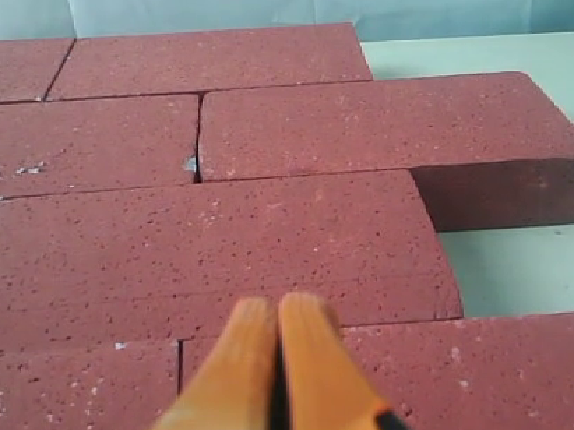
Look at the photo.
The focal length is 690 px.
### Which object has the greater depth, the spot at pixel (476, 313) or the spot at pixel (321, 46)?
The spot at pixel (321, 46).

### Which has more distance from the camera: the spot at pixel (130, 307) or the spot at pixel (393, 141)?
The spot at pixel (393, 141).

